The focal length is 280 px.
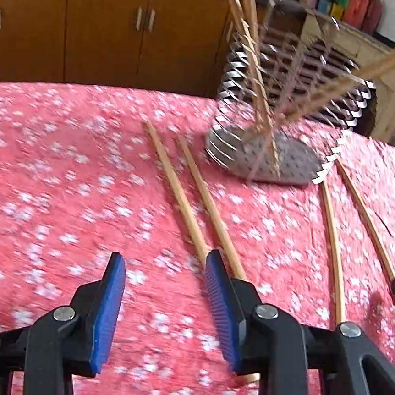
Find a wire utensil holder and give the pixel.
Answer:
(277, 119)

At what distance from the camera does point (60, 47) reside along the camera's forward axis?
1060 mm

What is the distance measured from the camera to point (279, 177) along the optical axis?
26.7 centimetres

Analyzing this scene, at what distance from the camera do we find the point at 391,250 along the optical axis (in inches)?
9.86

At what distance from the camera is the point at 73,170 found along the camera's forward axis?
0.217 m

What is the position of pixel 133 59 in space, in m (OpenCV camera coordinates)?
(-0.289, -0.648, 1.194)

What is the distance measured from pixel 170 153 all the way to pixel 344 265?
0.190 meters

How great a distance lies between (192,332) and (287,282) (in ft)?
0.267

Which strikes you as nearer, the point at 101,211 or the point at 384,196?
the point at 101,211

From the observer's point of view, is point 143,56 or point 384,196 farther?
point 143,56

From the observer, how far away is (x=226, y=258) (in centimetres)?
19.6

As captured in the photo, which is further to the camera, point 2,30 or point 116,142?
point 2,30

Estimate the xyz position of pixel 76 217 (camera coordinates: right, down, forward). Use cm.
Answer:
(-8.4, 1.4, 18.6)

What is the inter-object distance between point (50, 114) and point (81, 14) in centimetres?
106.2

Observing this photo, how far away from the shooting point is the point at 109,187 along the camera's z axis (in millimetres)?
214

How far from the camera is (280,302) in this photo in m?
0.180

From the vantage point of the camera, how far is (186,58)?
1234 mm

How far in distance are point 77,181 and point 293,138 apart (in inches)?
9.57
